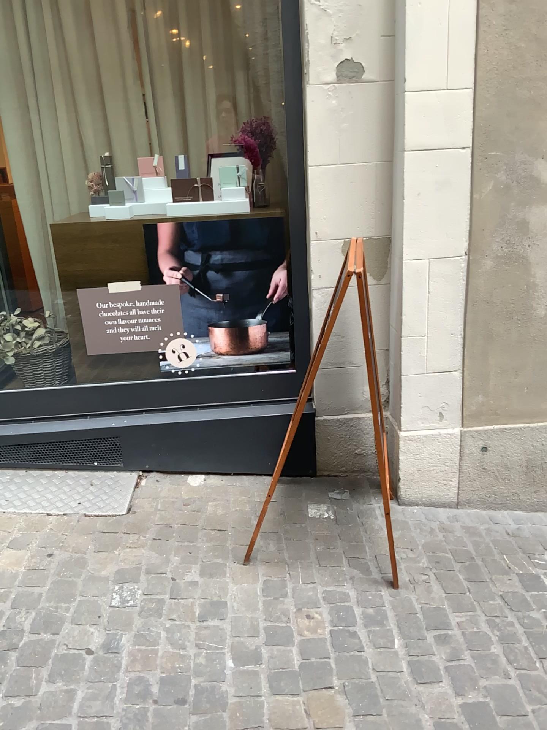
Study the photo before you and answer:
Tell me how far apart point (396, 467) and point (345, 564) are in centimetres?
52

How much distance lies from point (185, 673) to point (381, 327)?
1445 mm

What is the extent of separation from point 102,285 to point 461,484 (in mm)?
1824

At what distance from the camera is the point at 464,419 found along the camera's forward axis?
260 cm

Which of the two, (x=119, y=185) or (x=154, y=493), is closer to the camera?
(x=154, y=493)

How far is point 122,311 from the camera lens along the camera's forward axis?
2.64 m

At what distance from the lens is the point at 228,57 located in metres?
2.88

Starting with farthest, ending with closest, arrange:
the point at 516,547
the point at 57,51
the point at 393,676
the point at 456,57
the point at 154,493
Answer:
the point at 57,51 → the point at 154,493 → the point at 516,547 → the point at 456,57 → the point at 393,676

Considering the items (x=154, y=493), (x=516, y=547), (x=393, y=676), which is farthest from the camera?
(x=154, y=493)

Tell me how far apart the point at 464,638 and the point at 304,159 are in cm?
184

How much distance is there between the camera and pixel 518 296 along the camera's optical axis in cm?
241

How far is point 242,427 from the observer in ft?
9.14

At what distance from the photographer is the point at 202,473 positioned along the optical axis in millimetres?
2811

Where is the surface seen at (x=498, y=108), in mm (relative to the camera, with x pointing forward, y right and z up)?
(2246, 839, 921)

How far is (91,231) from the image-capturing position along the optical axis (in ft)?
8.58

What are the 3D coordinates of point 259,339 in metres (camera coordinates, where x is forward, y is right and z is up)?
(2.72, -0.06, 0.08)

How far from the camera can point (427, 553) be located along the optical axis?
2.39 meters

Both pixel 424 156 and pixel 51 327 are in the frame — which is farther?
pixel 51 327

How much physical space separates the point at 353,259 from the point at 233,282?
742 millimetres

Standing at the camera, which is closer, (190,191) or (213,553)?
(213,553)

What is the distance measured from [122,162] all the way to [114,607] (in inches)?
83.4

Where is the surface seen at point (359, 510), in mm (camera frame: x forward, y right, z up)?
(2623, 375, -664)

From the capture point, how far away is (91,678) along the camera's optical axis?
1.76 m
